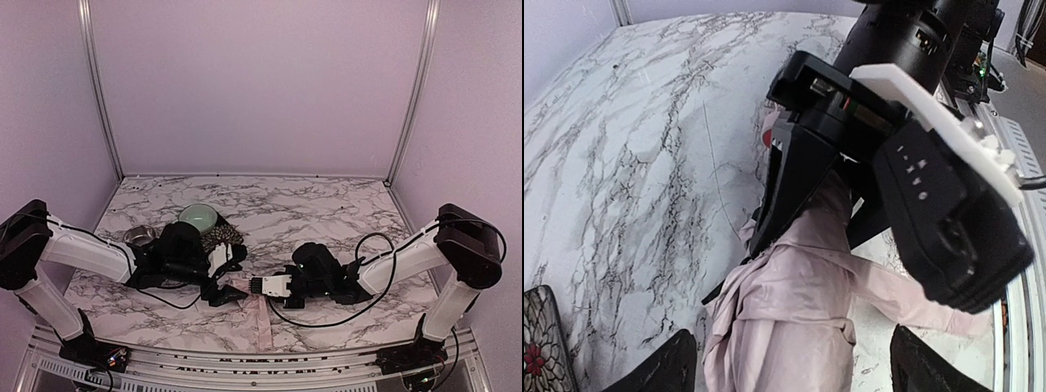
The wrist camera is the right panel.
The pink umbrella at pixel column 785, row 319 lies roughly 0.012 m from the fingertips.
